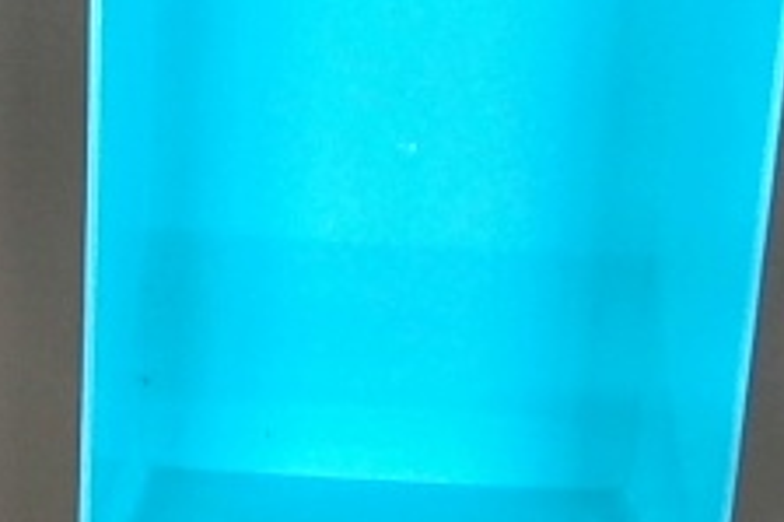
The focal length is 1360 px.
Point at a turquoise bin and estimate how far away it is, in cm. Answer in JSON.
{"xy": [439, 176], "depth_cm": 56.4}
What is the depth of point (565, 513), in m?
0.566
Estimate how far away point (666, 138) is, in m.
0.544
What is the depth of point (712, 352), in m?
0.498
